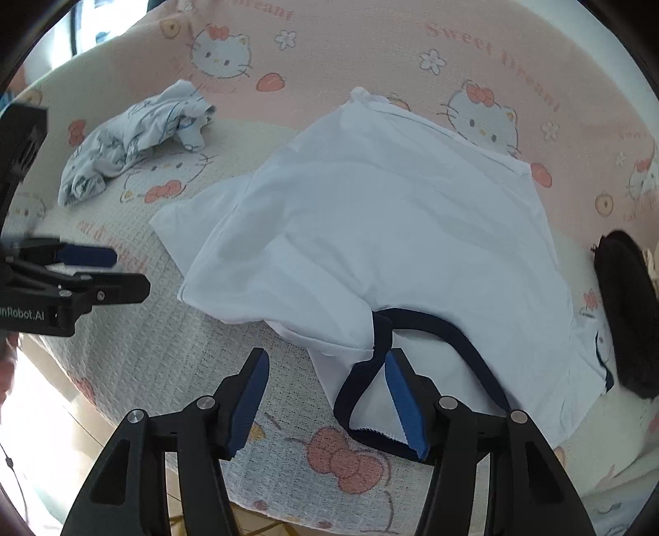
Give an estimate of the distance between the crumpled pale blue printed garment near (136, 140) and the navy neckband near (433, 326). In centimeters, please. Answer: 39 centimeters
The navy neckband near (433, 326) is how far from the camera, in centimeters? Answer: 18 centimeters
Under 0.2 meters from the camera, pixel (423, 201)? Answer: no
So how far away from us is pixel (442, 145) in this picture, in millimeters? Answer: 338 millimeters
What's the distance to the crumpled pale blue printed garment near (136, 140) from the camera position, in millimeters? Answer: 215 millimeters
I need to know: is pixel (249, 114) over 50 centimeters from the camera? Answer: no
